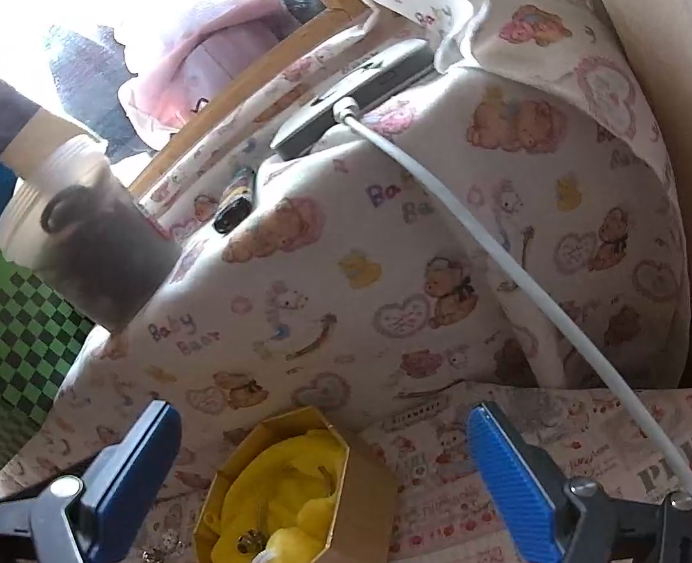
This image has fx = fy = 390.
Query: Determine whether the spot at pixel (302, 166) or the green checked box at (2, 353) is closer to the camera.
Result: the spot at pixel (302, 166)
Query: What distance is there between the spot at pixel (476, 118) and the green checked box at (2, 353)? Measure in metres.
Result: 0.336 metres
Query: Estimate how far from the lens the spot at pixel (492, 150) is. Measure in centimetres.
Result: 14.4 centimetres
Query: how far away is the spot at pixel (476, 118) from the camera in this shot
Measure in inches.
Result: 5.4 inches
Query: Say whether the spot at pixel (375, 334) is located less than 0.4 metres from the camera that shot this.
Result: yes
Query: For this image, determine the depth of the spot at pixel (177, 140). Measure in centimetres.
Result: 29.4 centimetres
